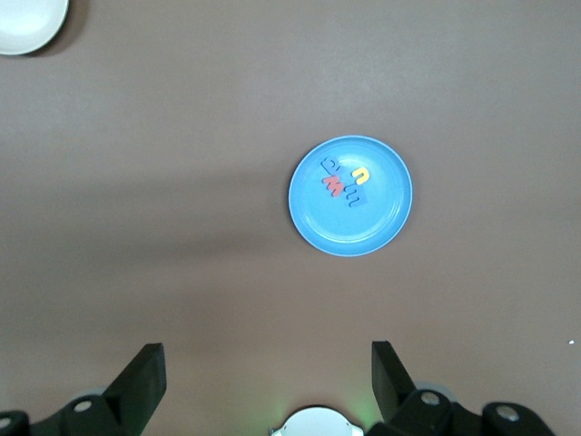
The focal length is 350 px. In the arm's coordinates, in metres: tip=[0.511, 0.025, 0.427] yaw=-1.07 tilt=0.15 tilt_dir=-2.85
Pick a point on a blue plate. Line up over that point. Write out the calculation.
Blue plate: at (349, 191)
Spot straight below the gripper: (290, 191)
Offset right in the image ≈ 0.096 m
Offset up in the image ≈ -0.004 m
Image right, in the arm's axes = (cos(yaw), sin(yaw)) = (cos(-1.07), sin(-1.07)) = (0.480, -0.877)
Image up, in the arm's axes = (-sin(yaw), cos(yaw)) = (0.877, 0.480)
Move = offset right × image right + offset up × image up = 0.096 × (0.480, -0.877) + (-0.004) × (0.877, 0.480) = (0.043, -0.086) m
Goal = tip + move = (0.511, 0.025) + (0.043, -0.086) = (0.554, -0.061) m
Distance to move = √(0.043² + (-0.086)²) = 0.096 m
Lined up to begin with (within 0.02 m)? 0.096 ≥ 0.02, so no
